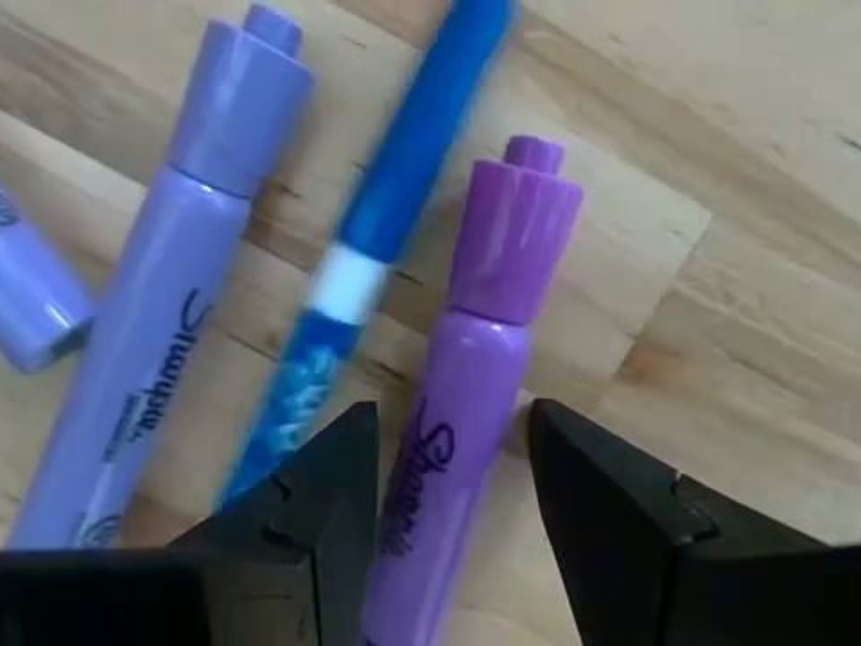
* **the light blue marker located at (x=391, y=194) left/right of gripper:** Left
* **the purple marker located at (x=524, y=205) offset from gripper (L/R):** Right: 7 mm
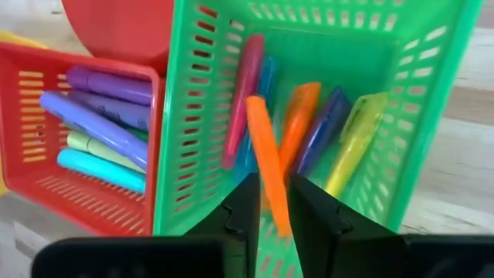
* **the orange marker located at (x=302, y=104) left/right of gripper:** Right
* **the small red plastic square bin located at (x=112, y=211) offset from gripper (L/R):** Left: 115 mm
